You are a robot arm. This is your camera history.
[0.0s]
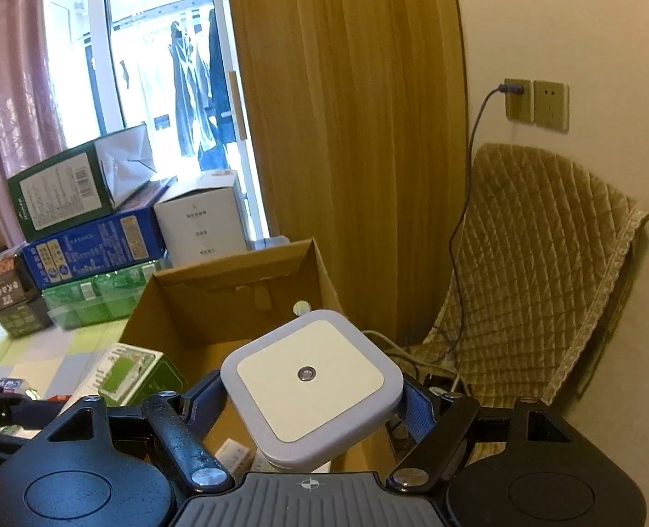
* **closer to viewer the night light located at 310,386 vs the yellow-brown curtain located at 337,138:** the night light
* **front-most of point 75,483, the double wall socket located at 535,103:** point 75,483
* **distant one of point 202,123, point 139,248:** point 202,123
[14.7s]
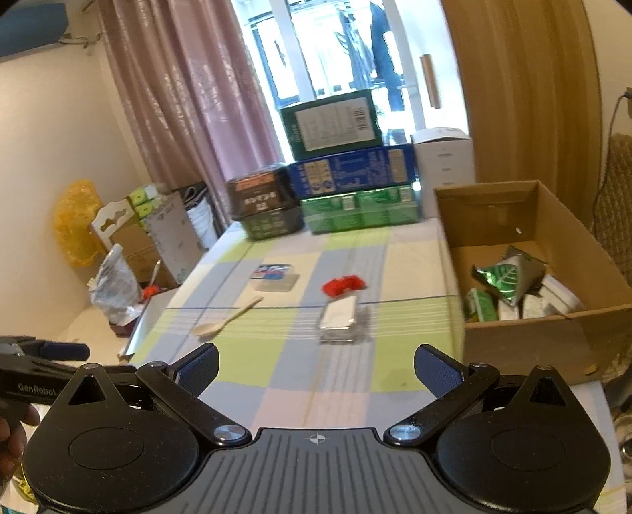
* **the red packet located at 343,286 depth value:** 19.9 inches
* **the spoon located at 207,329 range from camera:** 20.4 inches
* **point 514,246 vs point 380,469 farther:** point 514,246
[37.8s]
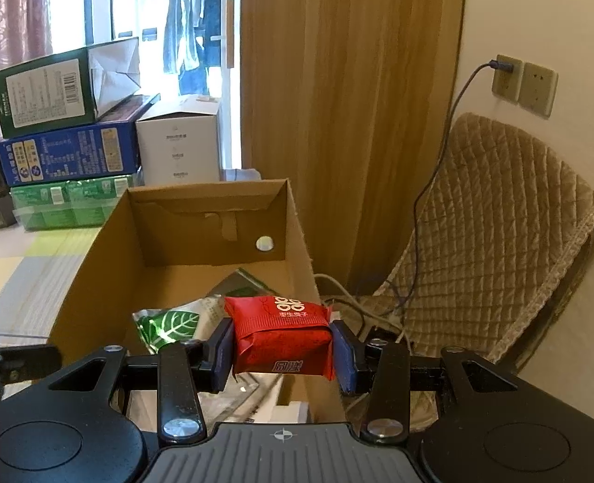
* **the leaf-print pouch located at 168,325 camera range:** 12.2 inches
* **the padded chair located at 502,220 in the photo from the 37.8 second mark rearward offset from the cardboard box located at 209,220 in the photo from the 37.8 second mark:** 4.1 inches
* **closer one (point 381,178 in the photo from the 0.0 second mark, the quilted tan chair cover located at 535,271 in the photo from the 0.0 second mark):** the quilted tan chair cover located at 535,271 in the photo from the 0.0 second mark
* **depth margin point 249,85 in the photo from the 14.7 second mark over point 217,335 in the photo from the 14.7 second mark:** 35.5 inches
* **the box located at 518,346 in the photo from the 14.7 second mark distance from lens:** 8.7 inches
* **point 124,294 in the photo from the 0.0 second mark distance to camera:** 19.8 inches
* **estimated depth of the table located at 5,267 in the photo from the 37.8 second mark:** 17.2 inches
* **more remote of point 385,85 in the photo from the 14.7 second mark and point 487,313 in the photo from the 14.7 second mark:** point 385,85 in the photo from the 14.7 second mark
